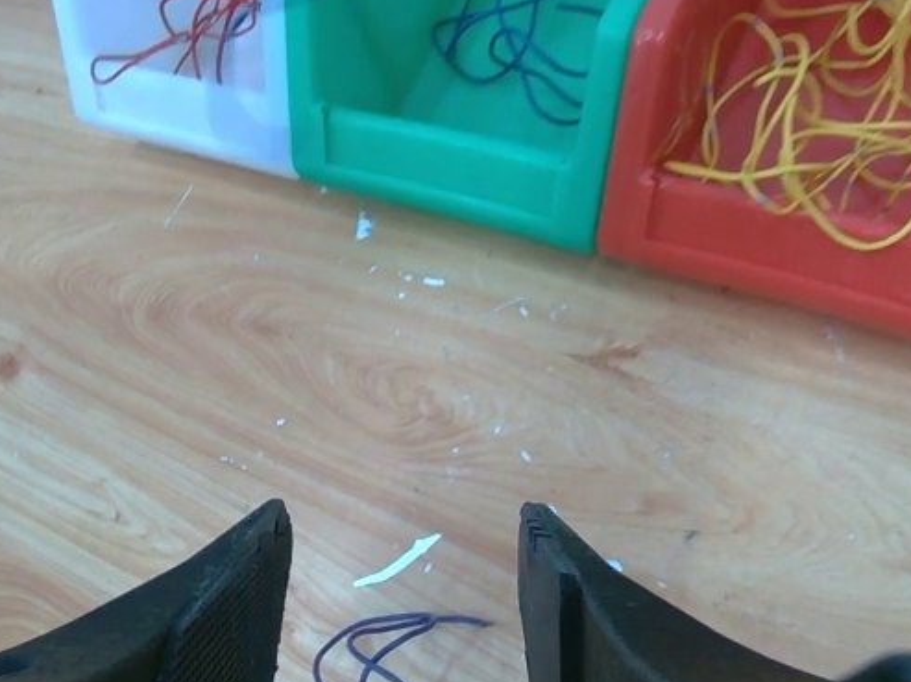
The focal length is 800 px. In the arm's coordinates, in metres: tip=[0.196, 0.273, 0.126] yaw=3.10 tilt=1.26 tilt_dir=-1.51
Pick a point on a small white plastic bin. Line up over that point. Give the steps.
Small white plastic bin: pixel (187, 113)
Going straight down, the gripper lands at: (524, 615)
Offset right in the picture ≈ -0.120 m
Offset up in the picture ≈ 0.192 m
Picture right, in the arm's axes = (cos(yaw), sin(yaw)) = (cos(3.10), sin(3.10)) = (-0.999, 0.042)
Picture up, in the arm's axes = (-sin(yaw), cos(yaw)) = (-0.042, -0.999)
Move = offset right × picture right + offset up × picture up = -0.120 × (-0.999, 0.042) + 0.192 × (-0.042, -0.999) = (0.112, -0.197) m
New position = tip + move = (0.196, 0.273) + (0.112, -0.197) = (0.308, 0.076) m
Length of the move = √(0.112² + (-0.197)²) = 0.227 m
Lined up already (within 0.02 m)? 0.227 ≥ 0.02, so no
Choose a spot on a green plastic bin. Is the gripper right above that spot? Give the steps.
Green plastic bin: pixel (420, 139)
Going straight down, the gripper lands at: (524, 615)
Offset right in the picture ≈ -0.021 m
Offset up in the picture ≈ 0.152 m
Picture right, in the arm's axes = (cos(yaw), sin(yaw)) = (cos(3.10), sin(3.10)) = (-0.999, 0.042)
Picture up, in the arm's axes = (-sin(yaw), cos(yaw)) = (-0.042, -0.999)
Move = offset right × picture right + offset up × picture up = -0.021 × (-0.999, 0.042) + 0.152 × (-0.042, -0.999) = (0.015, -0.153) m
New position = tip + move = (0.196, 0.273) + (0.015, -0.153) = (0.211, 0.120) m
Length of the move = √(0.015² + (-0.153)²) = 0.154 m
Lined up (within 0.02 m)? 0.154 ≥ 0.02, so no
